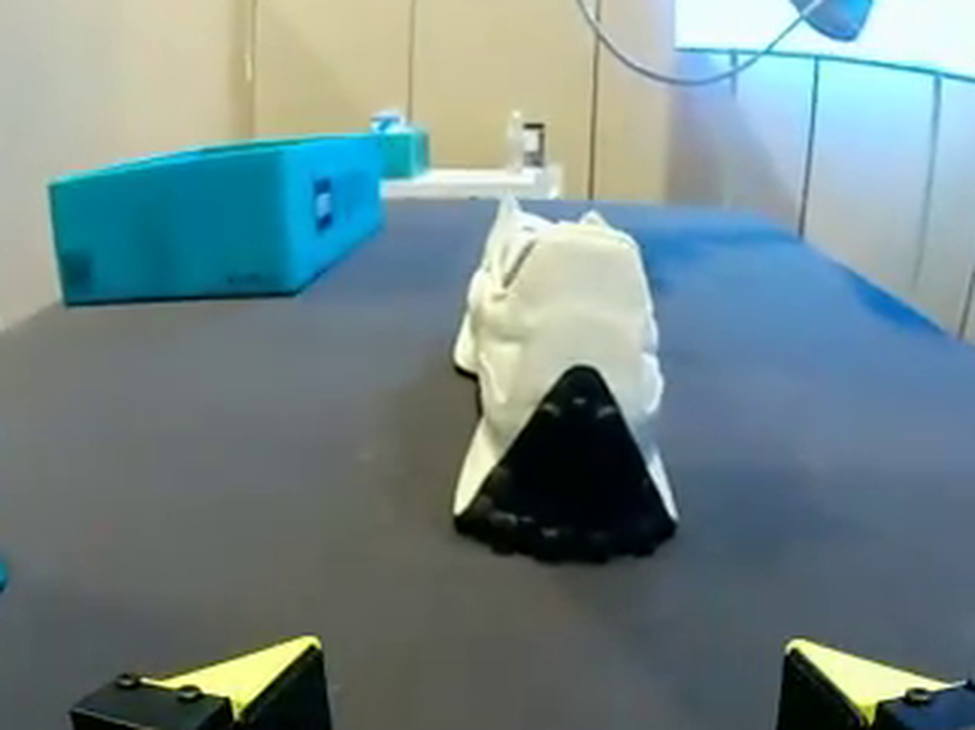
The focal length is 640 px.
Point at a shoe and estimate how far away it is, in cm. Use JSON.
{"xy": [558, 483], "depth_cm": 23.3}
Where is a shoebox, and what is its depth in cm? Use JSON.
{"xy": [243, 219], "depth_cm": 52.5}
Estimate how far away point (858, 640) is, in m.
0.204
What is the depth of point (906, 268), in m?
2.154
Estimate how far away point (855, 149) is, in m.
2.029
